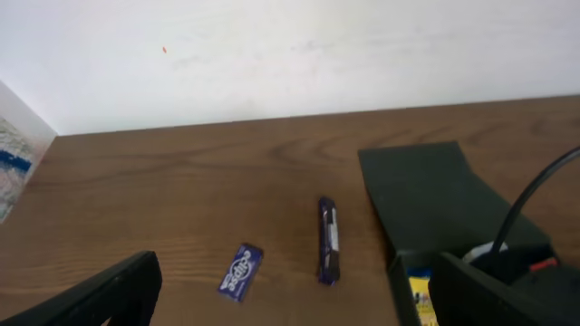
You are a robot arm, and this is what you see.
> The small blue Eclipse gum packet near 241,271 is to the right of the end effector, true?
Nope.
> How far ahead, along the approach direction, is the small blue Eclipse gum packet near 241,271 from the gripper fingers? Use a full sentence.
The along-axis distance from the fingertips to the small blue Eclipse gum packet near 241,271 works out to 25.4 cm.
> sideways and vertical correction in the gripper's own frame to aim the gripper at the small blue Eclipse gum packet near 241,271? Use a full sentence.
To line the gripper up with the small blue Eclipse gum packet near 241,271 in its own frame, it should move 7.7 cm to the left and 26.8 cm down.
